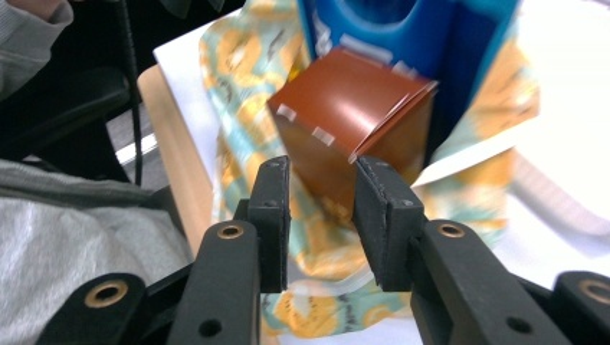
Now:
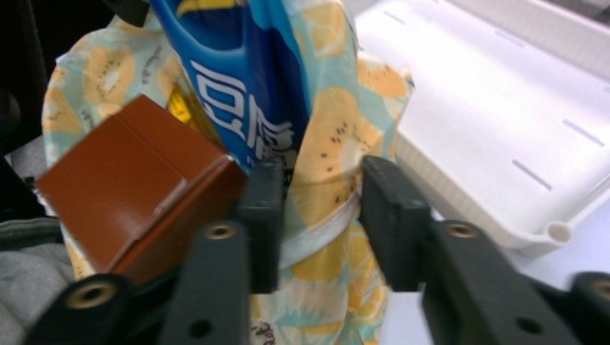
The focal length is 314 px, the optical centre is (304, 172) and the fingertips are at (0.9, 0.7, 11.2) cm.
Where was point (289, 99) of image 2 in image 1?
[447, 61]
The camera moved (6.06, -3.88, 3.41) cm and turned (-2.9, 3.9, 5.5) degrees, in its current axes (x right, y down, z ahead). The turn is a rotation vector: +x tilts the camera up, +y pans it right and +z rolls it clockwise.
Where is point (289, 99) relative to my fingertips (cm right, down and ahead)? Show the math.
Same point in image 1: (447, 61)
Lens distortion: small
Corrected for the turn = (447, 61) rotated by (2.9, -3.9, -5.5) degrees = (413, 34)
Shift in x = 413 - 289 = 124 px
Pixels from centre = 413 - 304 = 109 px
Depth = (focal length * move right - pixels from centre * move ahead) / shift = (314 * 6.06 - 109 * 3.41) / 124 = (1902.84 - 371.69) / 124 = 1531.15 / 124 = 12.3 cm
Right of the camera = (x - centre x) * depth / focal length = (289 - 304) * 12.3 / 314 = -0.6 cm
Down from the camera = (y - centre y) * depth / focal length = (99 - 172) * 12.3 / 314 = -2.9 cm
From the fingertips = (right, down, depth) - fingertips = (-0.6, -2.9, 12.3) - (0.9, 0.7, 11.2) = (-1.5, -3.6, 1.1) cm
Between the fingers? no
